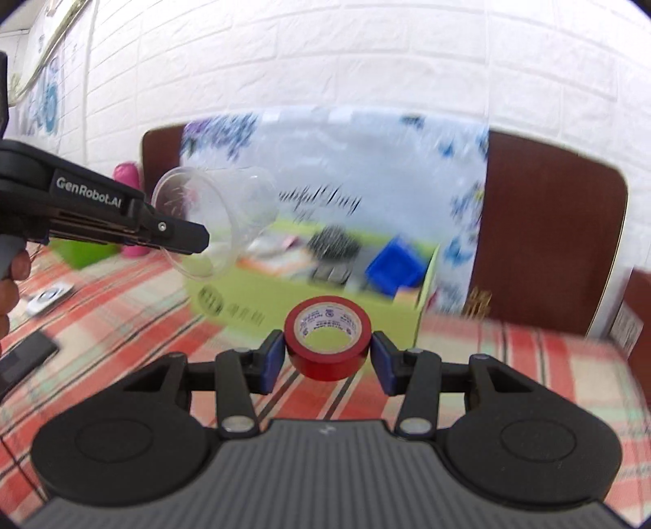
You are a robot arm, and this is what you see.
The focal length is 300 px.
(1) How far from the camera would you say pixel (231, 27) is?
Solution: Maybe 379 mm.
(2) Give an estimate of the distance between pixel (456, 94) and pixel (282, 310).
Solution: Roughly 327 mm in a straight line.
(3) Compute the depth of pixel (282, 310) in camera coordinates.
Solution: It's roughly 288 mm from the lens.
(4) How far away from the viewer does pixel (363, 219) sit?
Solution: About 392 mm.
(5) what is distance between pixel (527, 203) and pixel (193, 84)
Solution: Around 570 mm, point to point.
